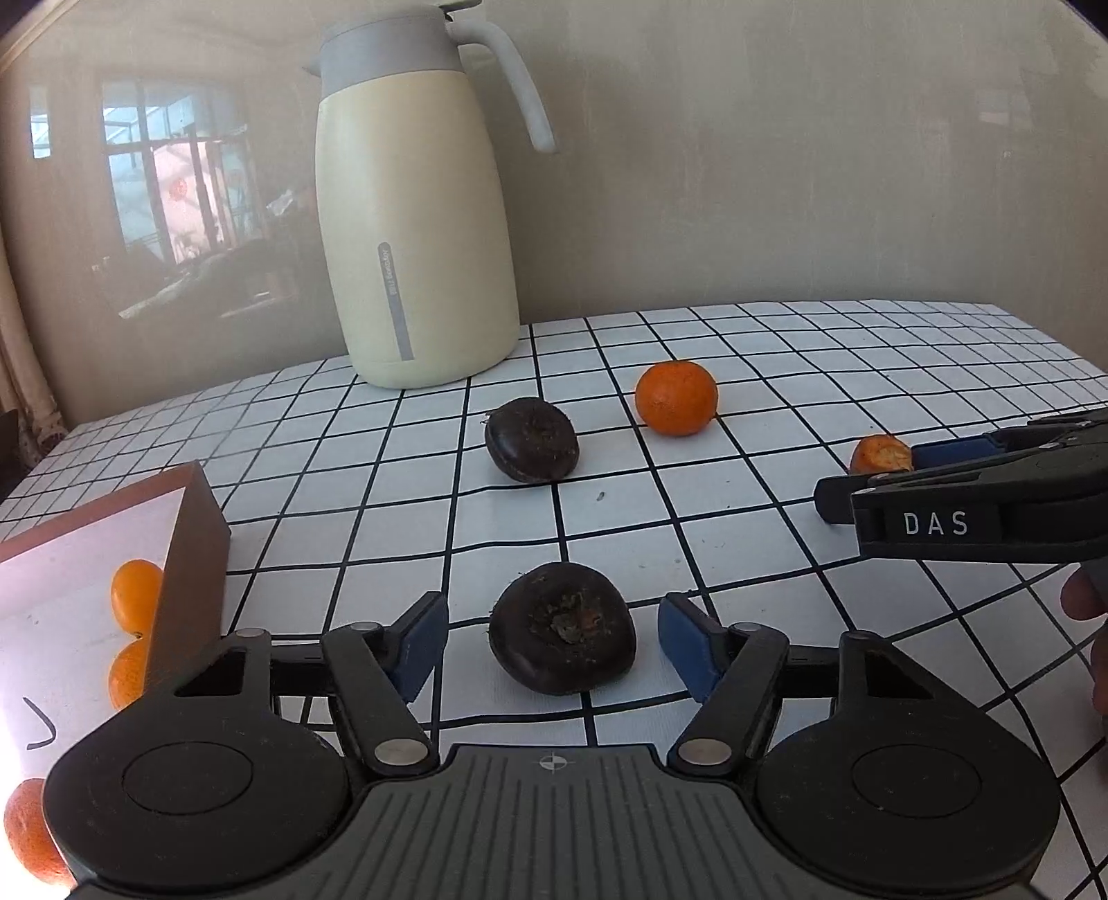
Write the position of the tall cream thermos jug relative to the camera as x, y, z, in centimetres, using the axes x right, y down, z forward.
(-8.6, -15.3, 28.2)
